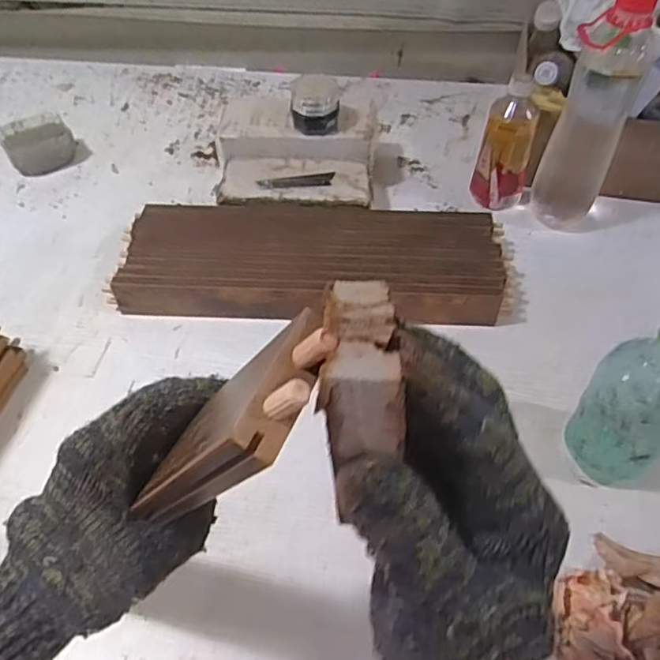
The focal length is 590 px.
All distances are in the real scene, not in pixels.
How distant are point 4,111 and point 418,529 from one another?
45.48 inches

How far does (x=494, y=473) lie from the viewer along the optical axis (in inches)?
7.51

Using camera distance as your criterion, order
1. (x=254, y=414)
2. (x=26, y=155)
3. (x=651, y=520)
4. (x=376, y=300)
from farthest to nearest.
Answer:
1. (x=26, y=155)
2. (x=651, y=520)
3. (x=376, y=300)
4. (x=254, y=414)

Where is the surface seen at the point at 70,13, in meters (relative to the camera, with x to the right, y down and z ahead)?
(-0.521, -0.636, 1.196)

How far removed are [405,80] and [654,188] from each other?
1.633ft

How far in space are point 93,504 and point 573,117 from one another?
697 mm

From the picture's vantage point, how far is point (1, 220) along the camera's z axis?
856mm

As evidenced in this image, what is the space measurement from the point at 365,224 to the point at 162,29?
0.754 m

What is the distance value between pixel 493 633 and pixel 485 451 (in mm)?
56

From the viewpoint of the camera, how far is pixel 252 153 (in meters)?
0.845

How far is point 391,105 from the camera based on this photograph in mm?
1062

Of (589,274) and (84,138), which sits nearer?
(589,274)

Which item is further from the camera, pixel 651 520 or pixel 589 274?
pixel 589 274

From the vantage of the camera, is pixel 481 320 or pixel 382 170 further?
pixel 382 170

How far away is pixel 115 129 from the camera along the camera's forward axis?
101.9cm

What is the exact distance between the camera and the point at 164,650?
19.72 inches

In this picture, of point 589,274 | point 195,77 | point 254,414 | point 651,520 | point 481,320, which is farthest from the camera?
point 195,77

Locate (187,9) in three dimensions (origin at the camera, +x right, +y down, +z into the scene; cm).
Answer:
(-28.4, -64.0, 118.7)

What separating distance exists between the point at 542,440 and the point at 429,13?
81.9 centimetres

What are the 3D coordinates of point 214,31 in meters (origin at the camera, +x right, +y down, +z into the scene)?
(-0.233, -0.602, 1.199)

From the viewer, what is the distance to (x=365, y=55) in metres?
1.136

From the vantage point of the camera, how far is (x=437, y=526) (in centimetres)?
18.3

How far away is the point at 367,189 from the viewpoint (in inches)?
32.01
